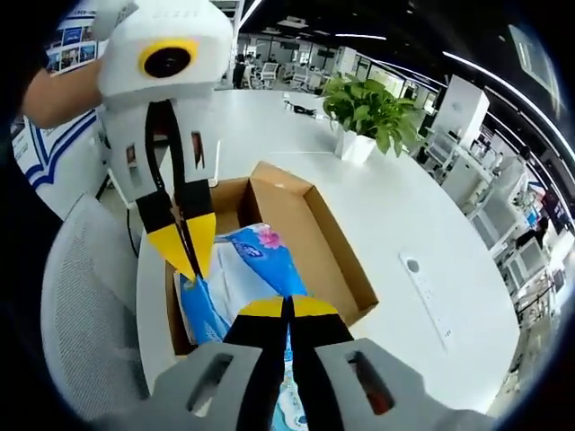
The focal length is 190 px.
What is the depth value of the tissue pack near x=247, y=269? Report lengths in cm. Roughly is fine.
Depth: 14 cm.

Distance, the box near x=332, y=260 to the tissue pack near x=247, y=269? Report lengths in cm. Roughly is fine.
roughly 25 cm

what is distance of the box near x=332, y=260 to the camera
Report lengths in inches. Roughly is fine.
Somewhere near 14 in.

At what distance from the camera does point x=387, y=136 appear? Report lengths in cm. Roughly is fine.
Looks like 52 cm.

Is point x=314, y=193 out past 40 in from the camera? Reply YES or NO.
NO.

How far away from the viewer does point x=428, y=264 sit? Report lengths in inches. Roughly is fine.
The depth is 16 in.

